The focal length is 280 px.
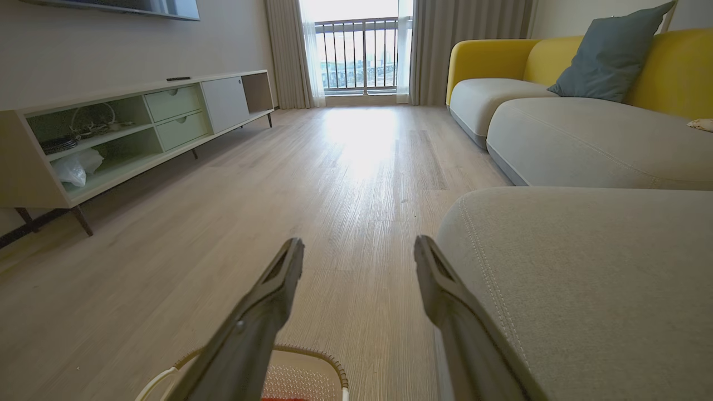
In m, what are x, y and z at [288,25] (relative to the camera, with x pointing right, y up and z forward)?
(-0.746, 1.968, 3.066)

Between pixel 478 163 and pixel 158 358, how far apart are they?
156.5 cm

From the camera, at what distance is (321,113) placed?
3.108 metres

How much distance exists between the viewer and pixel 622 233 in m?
0.342

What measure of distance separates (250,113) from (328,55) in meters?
1.664

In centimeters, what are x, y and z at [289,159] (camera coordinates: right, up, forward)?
(-42.1, 26.7, 178.1)

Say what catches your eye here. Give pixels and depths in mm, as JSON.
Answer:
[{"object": "low TV cabinet", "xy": [128, 122], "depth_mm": 1308}, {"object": "teal pillow", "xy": [610, 56], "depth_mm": 1185}]

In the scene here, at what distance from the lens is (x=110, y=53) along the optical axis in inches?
54.93

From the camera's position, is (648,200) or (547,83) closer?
(648,200)

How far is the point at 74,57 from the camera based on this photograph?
4.008ft

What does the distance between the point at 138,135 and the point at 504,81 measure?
2317 millimetres

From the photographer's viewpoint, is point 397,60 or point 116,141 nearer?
point 116,141

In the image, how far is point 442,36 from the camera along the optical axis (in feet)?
9.844

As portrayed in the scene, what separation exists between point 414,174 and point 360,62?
2497 millimetres

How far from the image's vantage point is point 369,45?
3289 mm

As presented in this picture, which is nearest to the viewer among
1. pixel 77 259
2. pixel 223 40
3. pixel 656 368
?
pixel 656 368

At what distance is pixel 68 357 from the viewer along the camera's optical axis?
62.7cm

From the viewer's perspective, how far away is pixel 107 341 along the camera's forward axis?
66.5 cm
